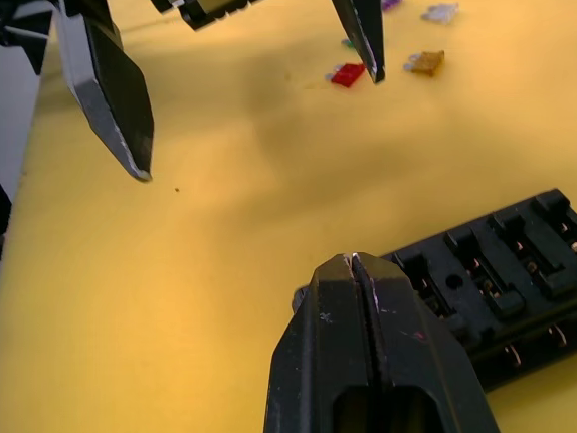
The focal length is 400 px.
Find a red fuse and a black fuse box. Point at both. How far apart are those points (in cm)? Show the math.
Red fuse: pixel (347, 73), depth ≈ 22.1 cm
Black fuse box: pixel (523, 281), depth ≈ 11.0 cm
Offset across the image ≈ 11.1 cm
Depth offset = 22.1 − 11.0 = 11.1 cm
Distance = √(offset across the image² + depth offset²) = √(11.1² + 11.1²) = 15.7 cm
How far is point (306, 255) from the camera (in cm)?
15.7
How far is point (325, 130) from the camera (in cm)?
19.9
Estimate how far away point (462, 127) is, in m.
0.185
